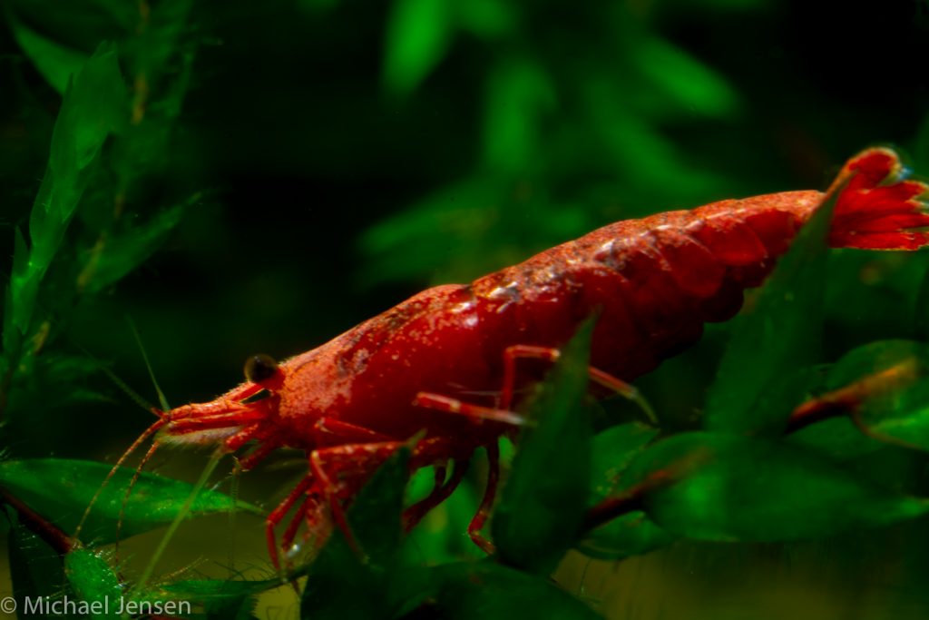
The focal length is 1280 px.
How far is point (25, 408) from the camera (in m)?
0.042
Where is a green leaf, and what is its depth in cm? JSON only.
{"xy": [549, 468], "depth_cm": 3.2}
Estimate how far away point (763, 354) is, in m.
0.032
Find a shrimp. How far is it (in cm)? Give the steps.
Position in the image: (510, 327)
Edges: (159, 444), (917, 182)
Apparent span = √((917 - 159)² + (444 - 182)²) = 802 px
Physical span ≈ 2.6 cm
Depth = focal length · physical span / apparent span = 1280 · 2.6 / 802 = 4.1 cm
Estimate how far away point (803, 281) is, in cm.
3.2
